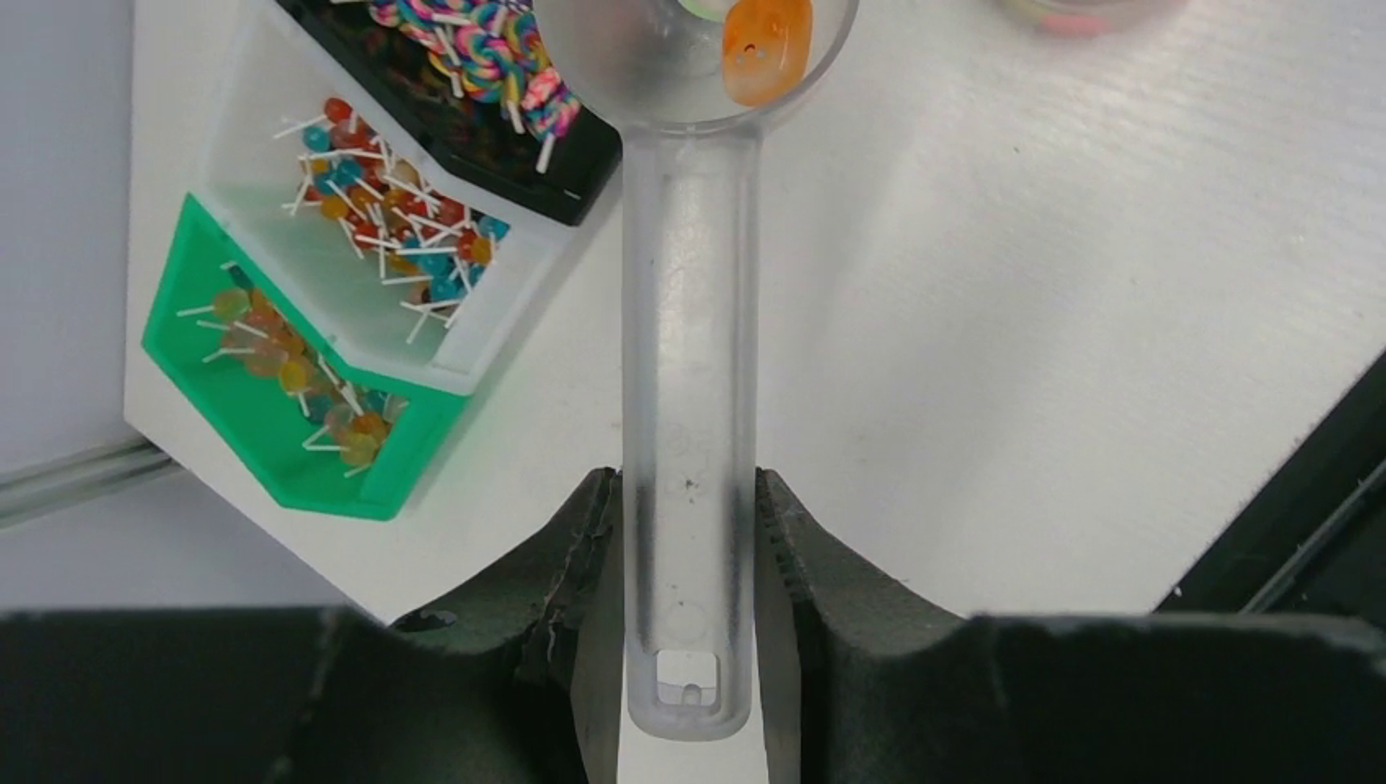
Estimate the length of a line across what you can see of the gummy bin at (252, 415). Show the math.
Actual size ≈ 19.0 cm
Edges: (157, 291), (416, 483)
Size in the image = √((416 − 157)² + (483 − 291)²) = 322 px
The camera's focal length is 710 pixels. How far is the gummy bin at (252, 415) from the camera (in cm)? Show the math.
Depth = focal length × actual size ÷ size in the image = 710 × 19.0 ÷ 322 = 41.9 cm
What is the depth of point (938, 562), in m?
0.35
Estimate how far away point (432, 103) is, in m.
0.33
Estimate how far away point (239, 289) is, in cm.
44.2
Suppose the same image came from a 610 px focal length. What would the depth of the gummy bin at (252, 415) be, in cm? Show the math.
Depth = focal length × actual size ÷ size in the image = 610 × 19.0 ÷ 322 = 36.0 cm
